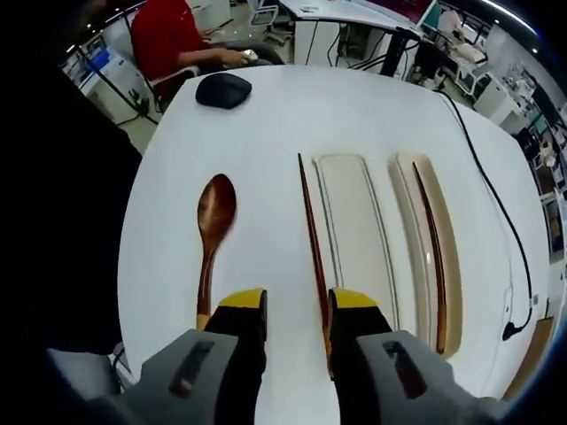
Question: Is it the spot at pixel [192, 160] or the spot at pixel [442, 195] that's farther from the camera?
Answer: the spot at pixel [192, 160]

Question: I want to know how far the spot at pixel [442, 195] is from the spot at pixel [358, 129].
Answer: 13.2 cm

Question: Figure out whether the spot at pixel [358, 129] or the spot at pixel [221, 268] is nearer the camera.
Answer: the spot at pixel [221, 268]

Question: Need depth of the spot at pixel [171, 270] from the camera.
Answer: 15.2 cm

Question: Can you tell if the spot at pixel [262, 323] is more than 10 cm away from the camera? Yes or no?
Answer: no

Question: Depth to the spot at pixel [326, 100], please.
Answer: 23.9 cm

